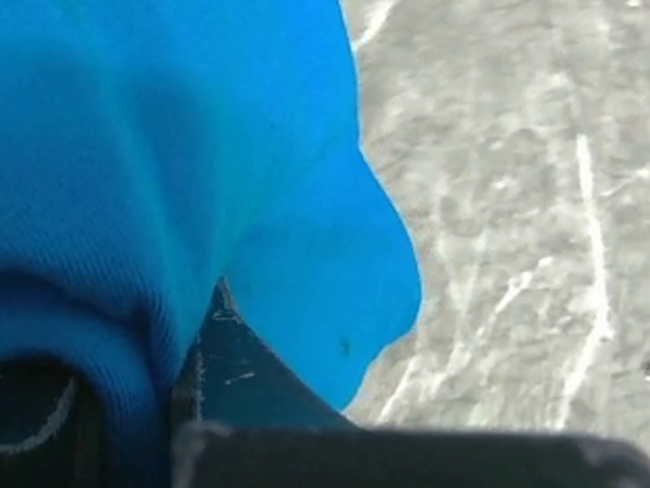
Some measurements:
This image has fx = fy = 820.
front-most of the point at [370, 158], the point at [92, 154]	The point at [92, 154].
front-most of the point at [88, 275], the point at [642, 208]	The point at [88, 275].
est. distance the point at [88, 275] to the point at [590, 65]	0.390 m.
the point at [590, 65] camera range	0.437 m.
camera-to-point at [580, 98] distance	0.434 m.
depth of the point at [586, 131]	0.435 m.
